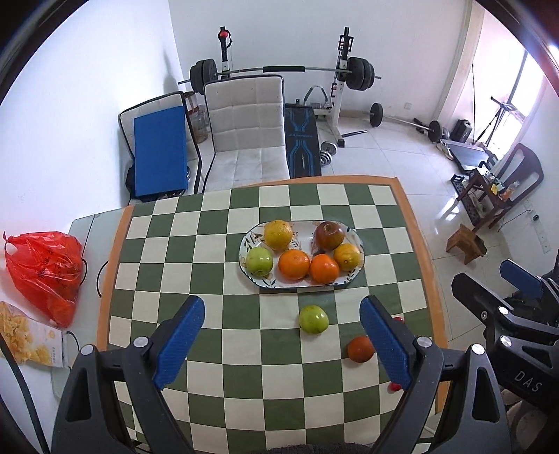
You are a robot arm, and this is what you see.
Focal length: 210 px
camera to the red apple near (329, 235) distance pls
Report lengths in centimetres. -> The red apple near (329, 235) sits about 44 centimeters away.
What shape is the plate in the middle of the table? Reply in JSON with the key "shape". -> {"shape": "oval"}
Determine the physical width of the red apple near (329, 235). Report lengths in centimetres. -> 7 centimeters or so.
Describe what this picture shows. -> Black gripper arms reach over a checked table with fruit on and around a plate, in a white room with chairs and weightlifting gear behind.
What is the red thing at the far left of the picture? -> It is a shiny red plastic bag.
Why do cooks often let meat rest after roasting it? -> Resting helps the meat hold on to its juices when it is cut.
